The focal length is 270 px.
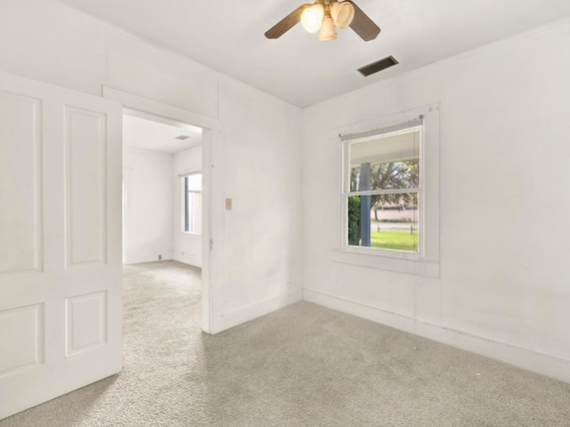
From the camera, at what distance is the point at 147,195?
680 centimetres

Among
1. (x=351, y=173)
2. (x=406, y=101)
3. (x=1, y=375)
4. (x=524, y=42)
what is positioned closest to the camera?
(x=1, y=375)

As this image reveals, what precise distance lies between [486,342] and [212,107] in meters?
3.47

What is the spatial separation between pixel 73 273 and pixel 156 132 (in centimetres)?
396

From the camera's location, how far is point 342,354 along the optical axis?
93.6 inches

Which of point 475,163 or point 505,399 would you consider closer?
point 505,399

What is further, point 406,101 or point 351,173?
point 351,173

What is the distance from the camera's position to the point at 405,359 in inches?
89.8

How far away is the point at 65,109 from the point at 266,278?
2.50 meters

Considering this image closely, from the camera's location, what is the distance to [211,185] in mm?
2837

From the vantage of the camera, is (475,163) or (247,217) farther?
(247,217)

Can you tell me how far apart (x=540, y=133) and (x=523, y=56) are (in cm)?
67

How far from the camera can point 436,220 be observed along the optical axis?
2.61 m

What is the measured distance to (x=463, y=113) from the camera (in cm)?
245

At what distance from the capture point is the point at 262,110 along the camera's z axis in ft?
10.9

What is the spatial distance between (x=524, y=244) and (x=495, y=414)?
1.32 metres

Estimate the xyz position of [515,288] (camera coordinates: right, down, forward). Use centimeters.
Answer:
(196, 64, 219)

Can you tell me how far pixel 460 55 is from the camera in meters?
2.44

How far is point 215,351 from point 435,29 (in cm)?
336

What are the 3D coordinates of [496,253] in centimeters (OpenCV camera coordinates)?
(187, 36, 228)

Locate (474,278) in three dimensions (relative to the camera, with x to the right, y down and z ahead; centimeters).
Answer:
(175, 60, 239)

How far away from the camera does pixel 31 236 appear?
1.79m

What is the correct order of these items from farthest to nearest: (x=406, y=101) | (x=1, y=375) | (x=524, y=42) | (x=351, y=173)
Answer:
1. (x=351, y=173)
2. (x=406, y=101)
3. (x=524, y=42)
4. (x=1, y=375)
